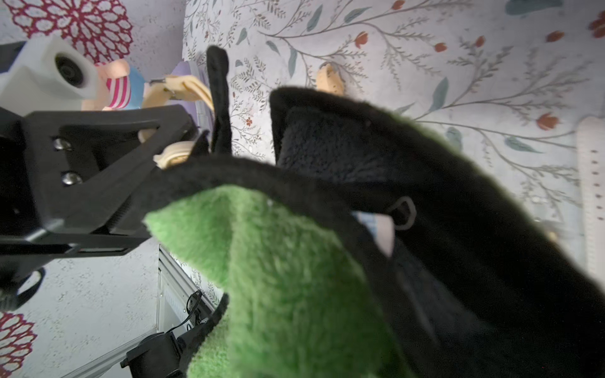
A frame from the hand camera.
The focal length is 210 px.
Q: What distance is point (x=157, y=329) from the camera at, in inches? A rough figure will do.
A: 27 inches
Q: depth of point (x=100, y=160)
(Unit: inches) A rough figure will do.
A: 5 inches
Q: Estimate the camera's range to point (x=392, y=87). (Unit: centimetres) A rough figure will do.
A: 22 centimetres
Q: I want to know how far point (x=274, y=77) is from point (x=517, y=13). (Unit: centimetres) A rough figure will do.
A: 26 centimetres
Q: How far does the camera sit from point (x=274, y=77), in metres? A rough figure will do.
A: 0.32 metres
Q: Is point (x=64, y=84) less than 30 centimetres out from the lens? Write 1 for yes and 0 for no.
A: 1
